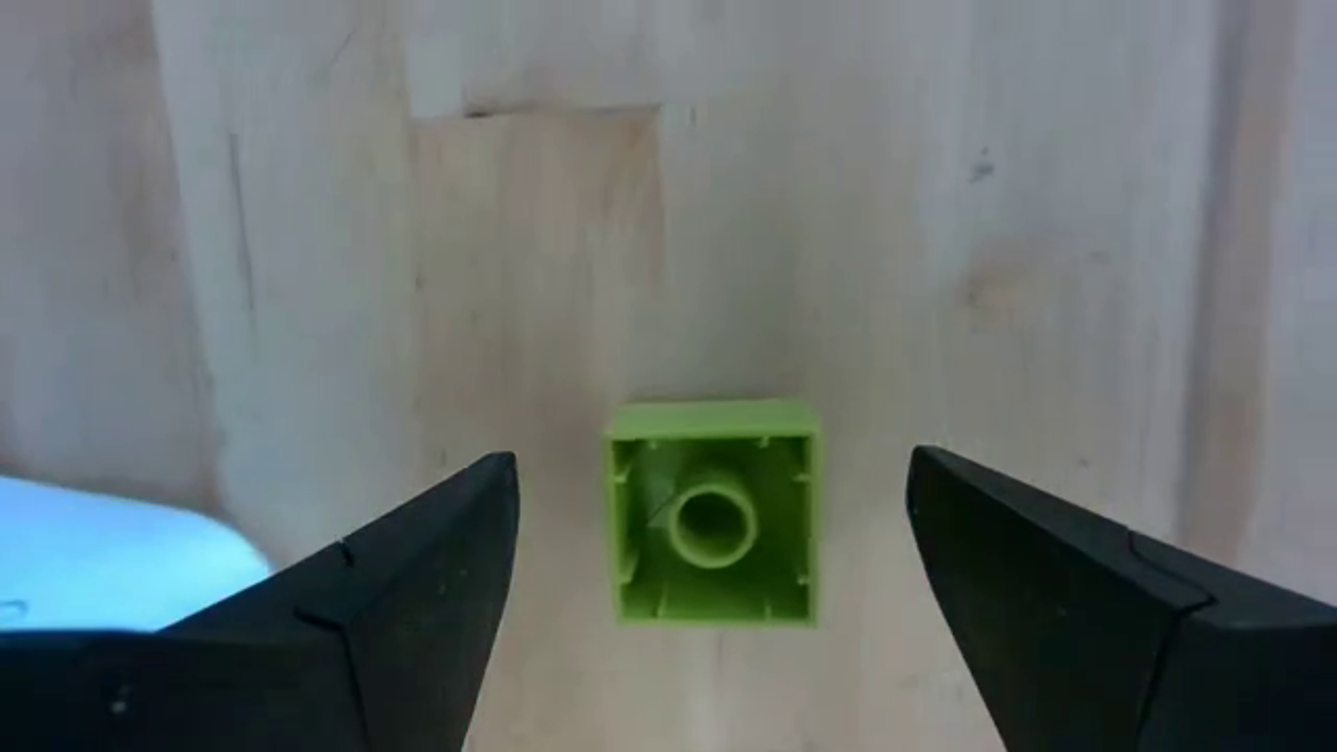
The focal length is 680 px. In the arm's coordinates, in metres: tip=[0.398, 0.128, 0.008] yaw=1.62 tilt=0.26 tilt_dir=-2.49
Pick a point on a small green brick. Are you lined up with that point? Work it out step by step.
Small green brick: pixel (713, 514)
Where the gripper would land: (730, 488)
Gap right in the image ≈ -0.002 m
Gap up in the image ≈ -0.004 m
Image right, in the arm's axes = (cos(yaw), sin(yaw)) = (cos(1.62), sin(1.62)) = (-0.049, 0.999)
Image up, in the arm's axes = (-sin(yaw), cos(yaw)) = (-0.999, -0.049)
Move = gap right · image right + gap up · image up = -0.002 · (-0.049, 0.999) + (-0.004) · (-0.999, -0.049) = (0.004, -0.002) m
Target = tip + move = (0.398, 0.128) + (0.004, -0.002) = (0.402, 0.126) m
Length of the move = √(0.004² + (-0.002)²) = 0.004 m
Lined up (within 0.02 m)? 0.004 < 0.02, so yes
